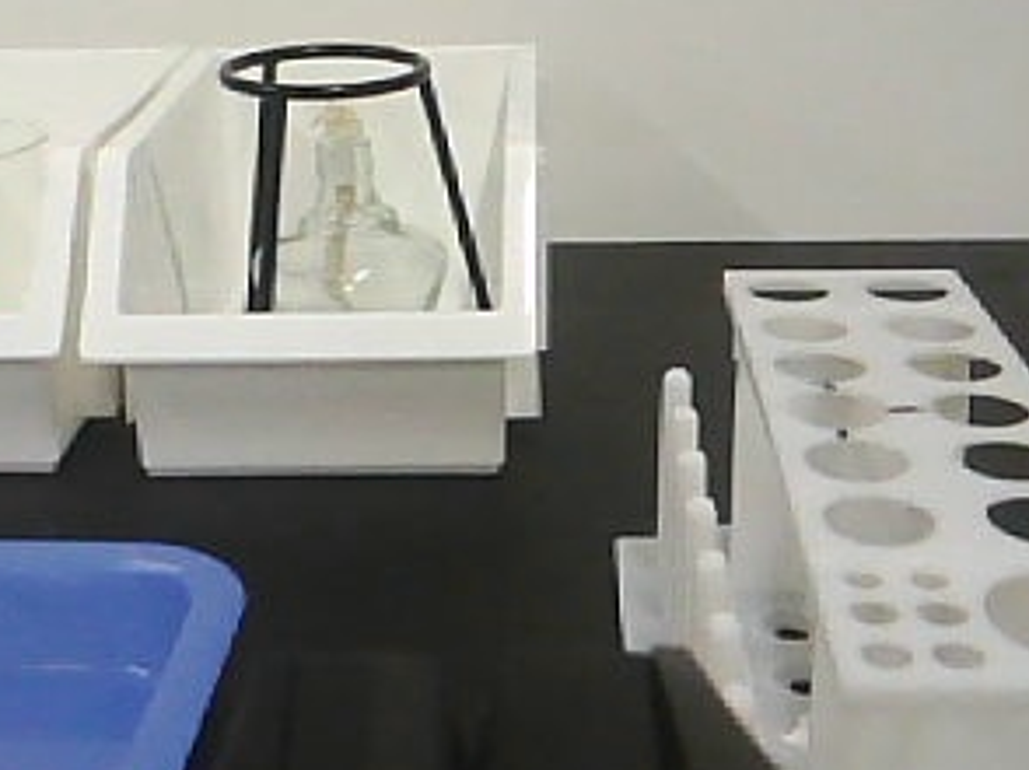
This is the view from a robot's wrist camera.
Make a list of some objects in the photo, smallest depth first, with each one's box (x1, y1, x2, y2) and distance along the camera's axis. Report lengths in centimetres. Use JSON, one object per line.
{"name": "white plastic bin", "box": [80, 46, 542, 476], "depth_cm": 59.6}
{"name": "glass flask", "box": [276, 105, 448, 312], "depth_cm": 67.3}
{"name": "black metal ring stand", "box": [217, 42, 494, 312], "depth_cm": 68.4}

